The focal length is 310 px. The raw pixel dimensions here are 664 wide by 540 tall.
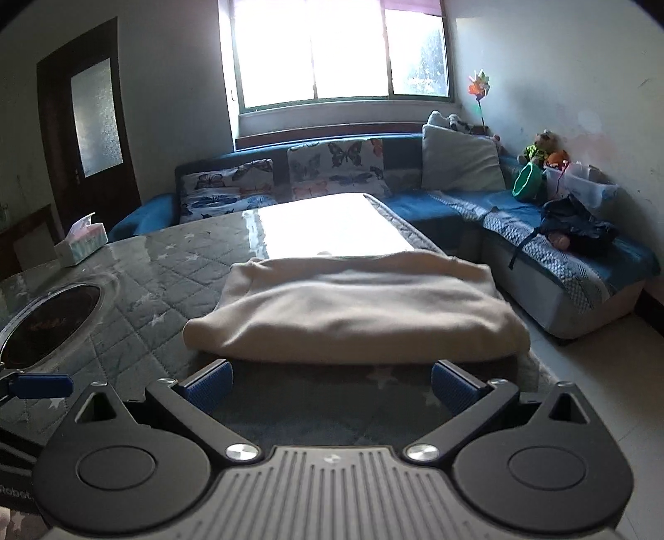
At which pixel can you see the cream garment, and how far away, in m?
[357, 308], 0.261 m

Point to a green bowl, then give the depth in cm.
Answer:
[527, 181], 150.5 cm

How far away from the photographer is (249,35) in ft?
6.805

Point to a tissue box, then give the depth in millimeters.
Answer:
(81, 245), 531 millimeters

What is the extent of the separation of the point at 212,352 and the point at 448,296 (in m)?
0.211

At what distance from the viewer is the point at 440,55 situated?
2.367 m

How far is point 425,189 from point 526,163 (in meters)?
0.790

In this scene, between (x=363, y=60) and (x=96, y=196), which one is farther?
(x=363, y=60)

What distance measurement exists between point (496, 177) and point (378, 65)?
1.653 m

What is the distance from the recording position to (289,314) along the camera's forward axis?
257mm

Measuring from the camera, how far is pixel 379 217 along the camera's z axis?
1.742 ft

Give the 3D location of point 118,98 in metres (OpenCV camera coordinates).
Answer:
(-1.583, -1.386, 1.533)

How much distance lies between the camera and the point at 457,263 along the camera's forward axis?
305mm

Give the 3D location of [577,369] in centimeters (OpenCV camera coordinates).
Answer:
(100.5, 34.1, 93.3)

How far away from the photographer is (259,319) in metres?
0.248

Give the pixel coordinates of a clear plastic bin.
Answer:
[581,187]

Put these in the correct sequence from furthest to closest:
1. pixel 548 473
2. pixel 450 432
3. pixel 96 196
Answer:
1. pixel 96 196
2. pixel 450 432
3. pixel 548 473

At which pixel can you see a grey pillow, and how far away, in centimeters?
(459, 160), 188.6 centimeters

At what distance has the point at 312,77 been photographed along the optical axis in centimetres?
239.6

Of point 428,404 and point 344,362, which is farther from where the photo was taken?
point 344,362

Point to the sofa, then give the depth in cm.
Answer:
(519,220), 132.2 cm

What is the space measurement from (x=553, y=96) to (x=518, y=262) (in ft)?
4.349

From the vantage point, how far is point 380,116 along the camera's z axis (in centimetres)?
252.5
